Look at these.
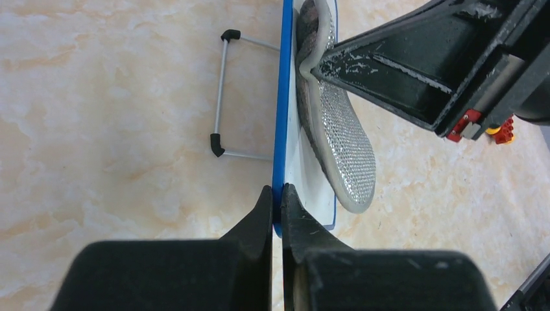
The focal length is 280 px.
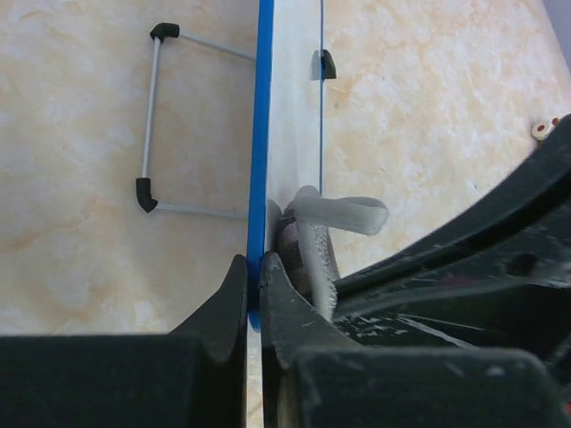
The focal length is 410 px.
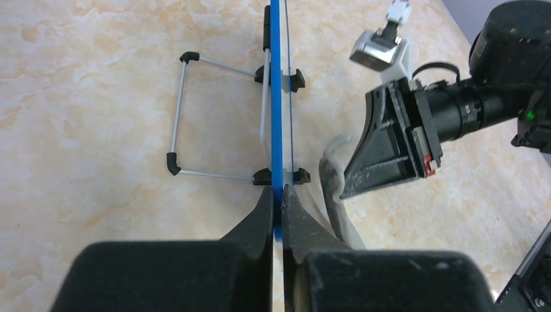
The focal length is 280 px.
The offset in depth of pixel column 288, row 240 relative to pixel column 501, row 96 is -193 millimeters.
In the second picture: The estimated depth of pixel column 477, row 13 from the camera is 611 millimeters.
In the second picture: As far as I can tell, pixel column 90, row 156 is 284 millimeters from the camera.
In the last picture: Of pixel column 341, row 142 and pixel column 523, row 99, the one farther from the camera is pixel column 341, row 142.
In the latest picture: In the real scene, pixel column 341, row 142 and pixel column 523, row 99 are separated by 216 millimeters, point to point.
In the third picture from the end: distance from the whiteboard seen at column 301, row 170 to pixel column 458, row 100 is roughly 97 millimeters
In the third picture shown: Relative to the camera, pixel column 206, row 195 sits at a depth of 328 millimeters.
